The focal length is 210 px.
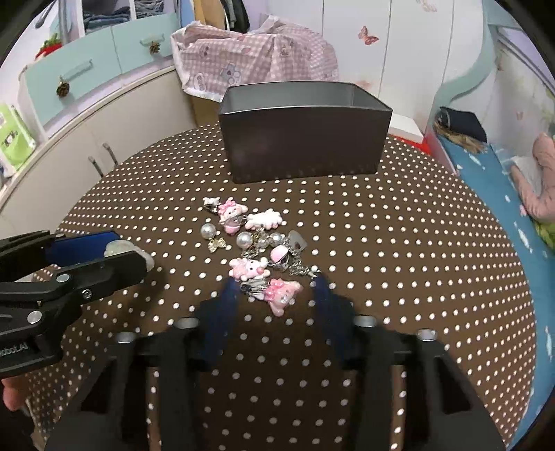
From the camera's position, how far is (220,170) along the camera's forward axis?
20.4cm

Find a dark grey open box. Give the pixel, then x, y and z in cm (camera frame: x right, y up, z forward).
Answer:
(302,146), at (2.3, 6.9, 16.4)

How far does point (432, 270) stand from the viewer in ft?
0.410

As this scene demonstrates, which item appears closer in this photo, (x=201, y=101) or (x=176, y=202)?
(x=176, y=202)

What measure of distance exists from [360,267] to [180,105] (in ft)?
3.178

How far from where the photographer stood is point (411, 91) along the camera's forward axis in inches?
36.98

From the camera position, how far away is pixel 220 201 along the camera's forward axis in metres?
0.177

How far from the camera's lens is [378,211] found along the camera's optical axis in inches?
6.35

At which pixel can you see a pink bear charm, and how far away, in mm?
(283, 295), 122 mm

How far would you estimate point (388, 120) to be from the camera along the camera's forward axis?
0.473ft

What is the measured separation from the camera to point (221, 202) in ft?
0.556

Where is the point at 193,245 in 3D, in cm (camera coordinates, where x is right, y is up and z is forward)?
(-6.0, -1.1, 15.0)

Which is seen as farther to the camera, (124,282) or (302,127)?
(302,127)

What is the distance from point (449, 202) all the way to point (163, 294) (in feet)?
0.879

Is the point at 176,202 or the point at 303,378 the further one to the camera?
the point at 176,202

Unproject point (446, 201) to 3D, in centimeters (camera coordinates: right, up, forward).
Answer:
(17.8, 3.1, 16.6)

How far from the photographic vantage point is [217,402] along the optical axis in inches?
3.36

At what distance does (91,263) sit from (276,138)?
149 millimetres

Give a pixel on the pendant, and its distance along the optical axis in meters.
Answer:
(118, 247), 0.110 meters

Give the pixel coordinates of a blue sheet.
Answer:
[503, 194]

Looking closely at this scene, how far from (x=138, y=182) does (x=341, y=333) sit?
0.245m
